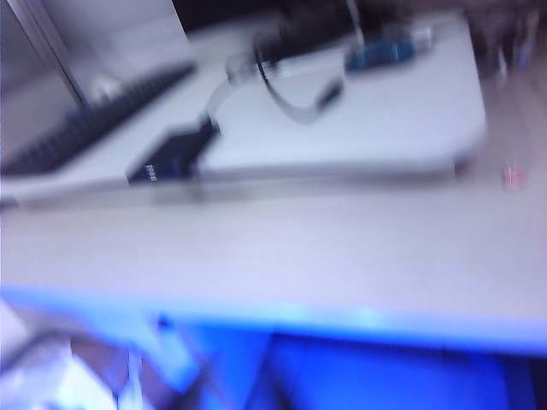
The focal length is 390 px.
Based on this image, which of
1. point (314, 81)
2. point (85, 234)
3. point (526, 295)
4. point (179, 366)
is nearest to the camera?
point (526, 295)

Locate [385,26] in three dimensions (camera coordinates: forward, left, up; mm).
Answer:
(691, -190, 313)

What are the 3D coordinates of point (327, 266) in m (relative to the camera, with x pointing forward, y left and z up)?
(0.344, -0.044, -0.056)

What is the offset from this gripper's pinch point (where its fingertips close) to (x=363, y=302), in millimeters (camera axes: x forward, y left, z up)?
(207, -75, -40)

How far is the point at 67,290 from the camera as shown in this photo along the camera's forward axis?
1.428ft

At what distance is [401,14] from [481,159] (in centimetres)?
41.8

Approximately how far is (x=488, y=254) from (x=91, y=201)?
525 mm

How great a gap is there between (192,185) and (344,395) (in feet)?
2.567

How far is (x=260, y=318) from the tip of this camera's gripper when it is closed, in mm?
246

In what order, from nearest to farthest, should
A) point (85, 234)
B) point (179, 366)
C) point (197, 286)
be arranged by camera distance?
point (197, 286)
point (85, 234)
point (179, 366)

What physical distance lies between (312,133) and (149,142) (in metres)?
0.270

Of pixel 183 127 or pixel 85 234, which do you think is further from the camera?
pixel 183 127

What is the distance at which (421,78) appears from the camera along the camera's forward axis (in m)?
0.464

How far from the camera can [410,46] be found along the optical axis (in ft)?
1.646

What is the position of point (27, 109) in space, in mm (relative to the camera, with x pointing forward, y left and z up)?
(939, 603, 226)

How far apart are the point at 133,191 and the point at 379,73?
36.9 centimetres

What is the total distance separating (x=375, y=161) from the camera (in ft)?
1.191

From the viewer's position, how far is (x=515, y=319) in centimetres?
25.6

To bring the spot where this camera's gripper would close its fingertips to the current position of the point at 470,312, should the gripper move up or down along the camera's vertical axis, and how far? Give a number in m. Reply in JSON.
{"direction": "down", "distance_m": 0.038}

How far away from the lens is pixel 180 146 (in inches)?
18.80

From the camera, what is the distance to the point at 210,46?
85.4 cm

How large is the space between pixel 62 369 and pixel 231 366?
36.5 cm

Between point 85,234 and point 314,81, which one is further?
point 314,81

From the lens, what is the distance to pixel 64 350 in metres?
0.747

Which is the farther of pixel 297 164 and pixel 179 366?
pixel 179 366

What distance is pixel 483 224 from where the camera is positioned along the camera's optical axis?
33.0 cm

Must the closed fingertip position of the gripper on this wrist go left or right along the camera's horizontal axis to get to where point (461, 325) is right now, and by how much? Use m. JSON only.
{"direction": "right", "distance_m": 0.134}
